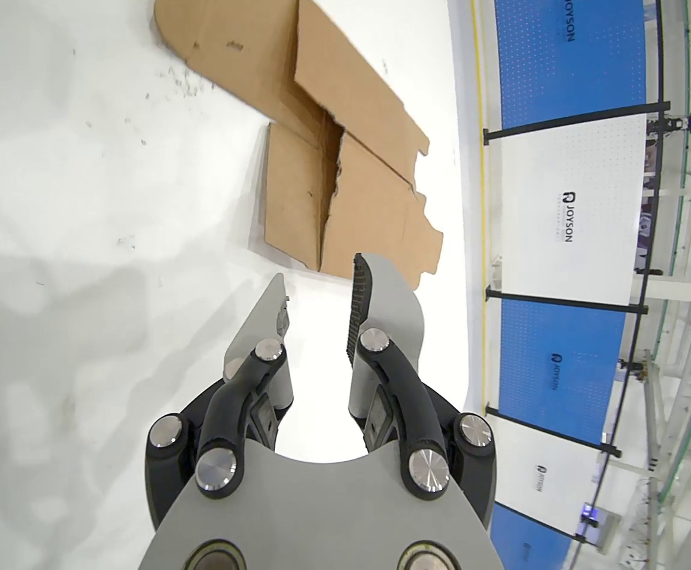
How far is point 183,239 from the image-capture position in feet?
0.420

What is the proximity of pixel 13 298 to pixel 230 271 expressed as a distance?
0.079 metres

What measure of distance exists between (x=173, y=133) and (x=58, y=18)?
5.3 cm

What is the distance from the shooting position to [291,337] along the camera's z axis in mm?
180

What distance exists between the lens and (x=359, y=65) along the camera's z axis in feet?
0.632

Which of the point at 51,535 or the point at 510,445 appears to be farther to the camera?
the point at 510,445

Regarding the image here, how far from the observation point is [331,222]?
191 millimetres

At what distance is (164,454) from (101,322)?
0.074 metres

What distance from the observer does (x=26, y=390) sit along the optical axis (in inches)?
3.66

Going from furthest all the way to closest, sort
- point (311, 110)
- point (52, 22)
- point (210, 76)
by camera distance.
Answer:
point (311, 110)
point (210, 76)
point (52, 22)

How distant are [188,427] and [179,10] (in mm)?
167

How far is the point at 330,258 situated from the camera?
19.5 centimetres

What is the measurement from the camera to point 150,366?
124 mm

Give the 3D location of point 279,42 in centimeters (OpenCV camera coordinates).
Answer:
(-3.9, -13.8, 15.1)

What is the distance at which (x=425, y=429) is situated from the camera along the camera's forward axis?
67 mm

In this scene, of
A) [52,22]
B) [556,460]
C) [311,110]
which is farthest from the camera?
[556,460]

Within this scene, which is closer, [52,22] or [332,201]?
[52,22]

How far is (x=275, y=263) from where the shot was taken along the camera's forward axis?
0.166 m

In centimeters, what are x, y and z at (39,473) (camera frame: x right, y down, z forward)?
(-11.6, 7.2, 9.7)

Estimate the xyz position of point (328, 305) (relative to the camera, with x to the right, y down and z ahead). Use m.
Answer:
(-0.016, 0.016, 0.202)

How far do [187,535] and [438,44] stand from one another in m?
0.401

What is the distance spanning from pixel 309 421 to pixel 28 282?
6.57 inches

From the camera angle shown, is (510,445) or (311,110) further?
(510,445)
